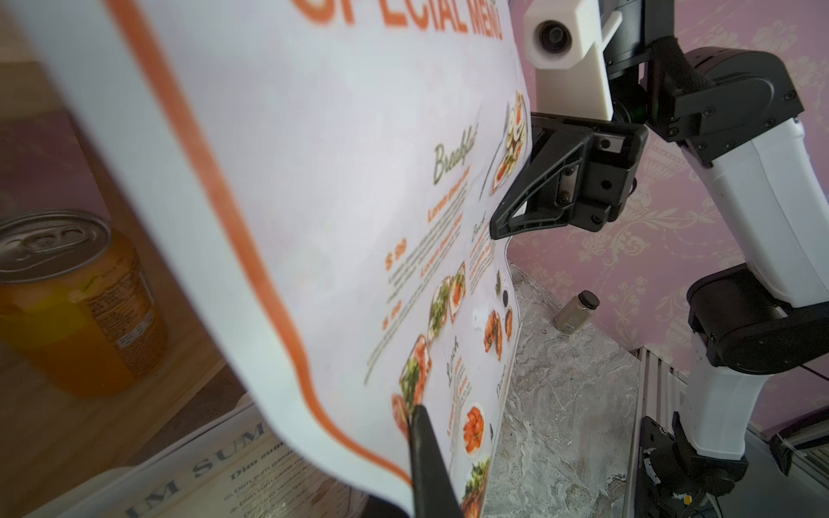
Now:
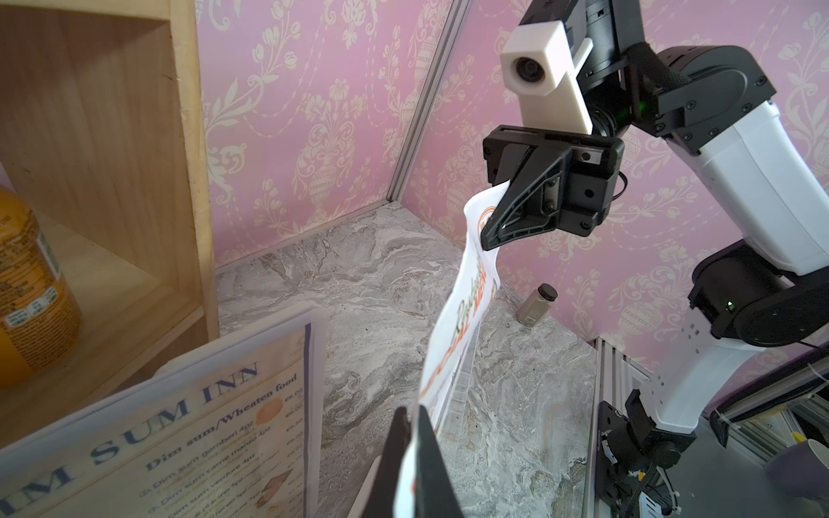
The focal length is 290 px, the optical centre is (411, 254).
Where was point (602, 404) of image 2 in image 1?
[645, 419]
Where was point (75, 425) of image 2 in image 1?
[184, 448]
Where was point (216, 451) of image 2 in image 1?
[283, 461]
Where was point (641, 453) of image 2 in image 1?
[689, 476]
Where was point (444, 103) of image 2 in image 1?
hidden
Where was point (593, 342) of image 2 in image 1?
[637, 352]
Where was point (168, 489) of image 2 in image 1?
[245, 493]
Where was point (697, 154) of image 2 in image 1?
moved
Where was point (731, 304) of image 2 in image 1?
moved
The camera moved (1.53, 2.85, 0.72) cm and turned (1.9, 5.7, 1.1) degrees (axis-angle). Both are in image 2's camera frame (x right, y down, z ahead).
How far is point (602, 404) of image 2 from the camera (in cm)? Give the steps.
In image 1: (645, 419)
Lens distortion: small, but non-square pixels can throw off triangulation
Depth by eye: about 62.0 cm
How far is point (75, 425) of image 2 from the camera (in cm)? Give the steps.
In image 1: (184, 448)
Lens distortion: small, but non-square pixels can throw off triangulation
Depth by eye: about 11.5 cm
